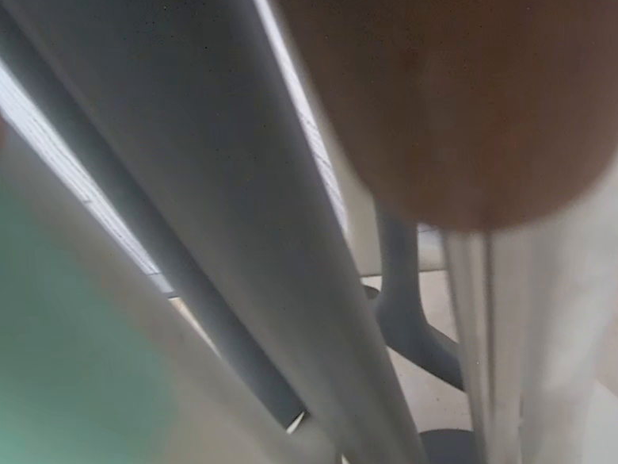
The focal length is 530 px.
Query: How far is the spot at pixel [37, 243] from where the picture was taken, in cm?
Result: 4.2 centimeters.
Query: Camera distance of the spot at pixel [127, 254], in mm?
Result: 53 millimeters.
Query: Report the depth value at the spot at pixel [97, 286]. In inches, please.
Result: 1.8 inches.
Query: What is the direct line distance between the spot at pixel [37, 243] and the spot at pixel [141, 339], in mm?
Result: 12 millimeters.
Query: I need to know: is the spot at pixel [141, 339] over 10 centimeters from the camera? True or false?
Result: False.
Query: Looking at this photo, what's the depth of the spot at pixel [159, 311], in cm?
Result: 5.3 centimeters.
